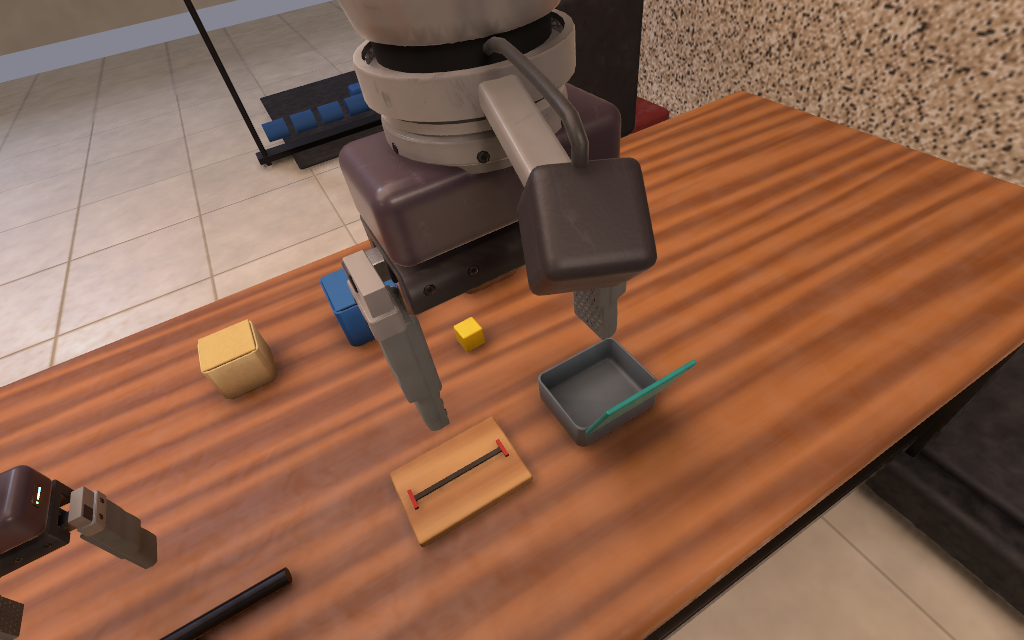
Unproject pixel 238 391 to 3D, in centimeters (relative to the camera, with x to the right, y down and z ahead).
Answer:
(-35.6, 9.3, 63.2)

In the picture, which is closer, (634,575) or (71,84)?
(634,575)

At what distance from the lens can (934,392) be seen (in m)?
0.54

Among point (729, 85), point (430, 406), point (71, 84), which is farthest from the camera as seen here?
point (71, 84)

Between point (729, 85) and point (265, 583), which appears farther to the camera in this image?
point (729, 85)

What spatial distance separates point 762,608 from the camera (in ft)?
3.41

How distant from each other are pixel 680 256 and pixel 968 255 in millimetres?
383

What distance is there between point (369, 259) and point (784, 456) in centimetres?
48.9

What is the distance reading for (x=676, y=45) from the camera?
7.975ft

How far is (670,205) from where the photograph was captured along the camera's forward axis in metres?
0.83

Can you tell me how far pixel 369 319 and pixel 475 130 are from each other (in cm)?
8.0

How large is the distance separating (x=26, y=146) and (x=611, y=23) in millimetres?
4369

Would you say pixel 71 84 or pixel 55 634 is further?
pixel 71 84

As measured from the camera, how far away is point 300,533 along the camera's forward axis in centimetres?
50.2

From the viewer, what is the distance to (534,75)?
0.10 metres

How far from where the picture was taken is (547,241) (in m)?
0.10

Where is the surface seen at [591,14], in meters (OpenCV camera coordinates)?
(0.190, -0.729, 1.160)

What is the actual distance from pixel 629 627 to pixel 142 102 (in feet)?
16.43

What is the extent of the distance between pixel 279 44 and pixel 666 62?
12.750ft

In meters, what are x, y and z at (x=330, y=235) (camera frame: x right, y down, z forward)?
(-0.833, -0.388, 2.232)

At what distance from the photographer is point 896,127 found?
5.738ft

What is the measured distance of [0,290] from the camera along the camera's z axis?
87.16 inches

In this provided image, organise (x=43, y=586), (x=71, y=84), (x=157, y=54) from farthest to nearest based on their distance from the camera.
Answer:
1. (x=157, y=54)
2. (x=71, y=84)
3. (x=43, y=586)
